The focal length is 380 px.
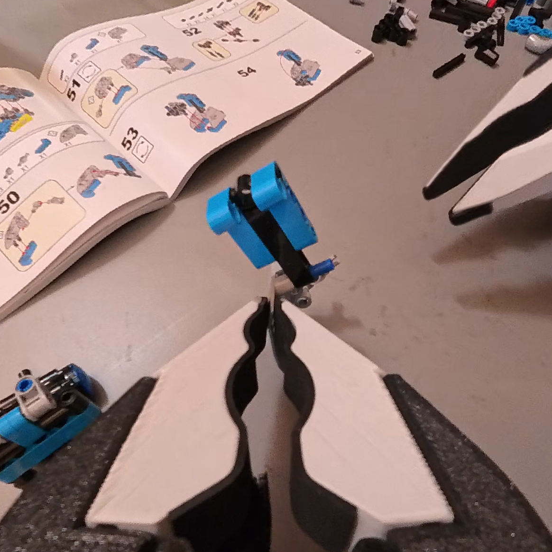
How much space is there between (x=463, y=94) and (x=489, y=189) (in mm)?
156

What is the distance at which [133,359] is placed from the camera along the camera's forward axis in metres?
0.173

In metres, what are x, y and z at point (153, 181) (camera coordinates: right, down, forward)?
(-0.067, -0.049, 0.221)

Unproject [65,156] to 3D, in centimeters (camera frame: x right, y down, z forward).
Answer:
(-10.8, -5.8, 21.0)

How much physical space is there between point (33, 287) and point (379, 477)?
0.184 m

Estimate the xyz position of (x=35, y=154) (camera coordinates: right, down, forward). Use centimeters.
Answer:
(-12.3, -5.9, 20.9)

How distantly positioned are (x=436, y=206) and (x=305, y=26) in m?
0.171

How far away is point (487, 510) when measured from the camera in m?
0.059

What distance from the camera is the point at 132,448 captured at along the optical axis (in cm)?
7.1

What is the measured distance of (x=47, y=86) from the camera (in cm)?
26.0

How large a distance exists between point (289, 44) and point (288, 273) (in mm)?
218

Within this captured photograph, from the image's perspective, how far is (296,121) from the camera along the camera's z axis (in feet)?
0.853

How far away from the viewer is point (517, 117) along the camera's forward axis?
17.4 cm

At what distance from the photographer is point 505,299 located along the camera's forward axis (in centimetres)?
19.9

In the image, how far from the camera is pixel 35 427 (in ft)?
0.398

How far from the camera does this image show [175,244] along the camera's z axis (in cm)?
20.8

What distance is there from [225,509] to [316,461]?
1.9 cm
